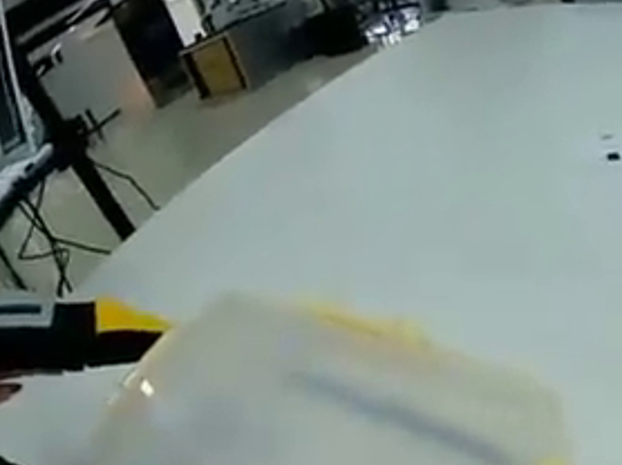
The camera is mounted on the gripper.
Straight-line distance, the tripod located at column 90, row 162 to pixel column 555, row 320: 77cm.
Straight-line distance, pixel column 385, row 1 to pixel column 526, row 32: 399cm.
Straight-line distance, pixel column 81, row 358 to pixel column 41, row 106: 65cm.
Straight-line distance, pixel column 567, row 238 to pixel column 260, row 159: 40cm.
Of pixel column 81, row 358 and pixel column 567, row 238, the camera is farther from pixel column 567, row 238.
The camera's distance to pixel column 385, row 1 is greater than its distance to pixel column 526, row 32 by 348cm.
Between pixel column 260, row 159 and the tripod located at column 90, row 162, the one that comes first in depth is pixel column 260, row 159.
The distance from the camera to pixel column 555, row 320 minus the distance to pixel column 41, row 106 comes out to -47cm.
